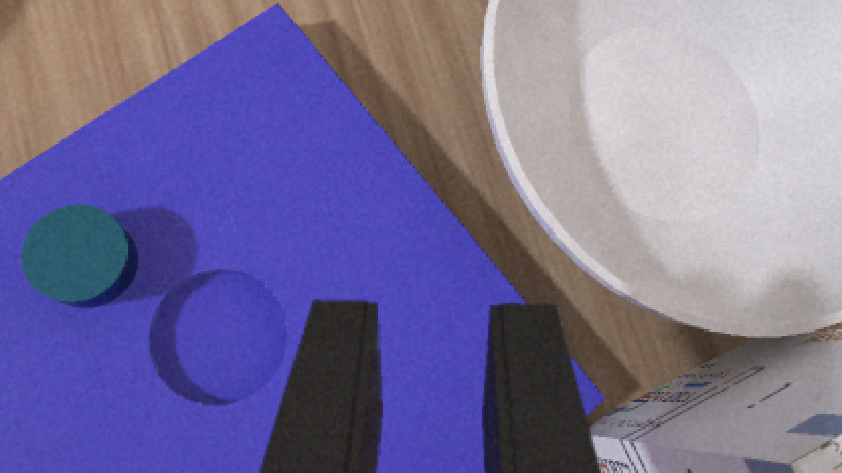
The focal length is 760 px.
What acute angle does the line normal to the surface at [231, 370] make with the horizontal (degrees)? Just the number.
90
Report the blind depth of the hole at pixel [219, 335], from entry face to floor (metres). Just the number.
0.005
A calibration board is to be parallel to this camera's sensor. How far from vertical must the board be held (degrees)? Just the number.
75
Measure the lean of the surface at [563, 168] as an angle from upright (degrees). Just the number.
58
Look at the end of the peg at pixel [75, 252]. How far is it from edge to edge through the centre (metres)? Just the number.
0.022
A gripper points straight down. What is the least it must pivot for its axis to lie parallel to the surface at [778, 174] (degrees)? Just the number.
60
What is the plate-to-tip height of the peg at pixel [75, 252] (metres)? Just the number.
0.014
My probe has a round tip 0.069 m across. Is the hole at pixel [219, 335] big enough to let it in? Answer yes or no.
No
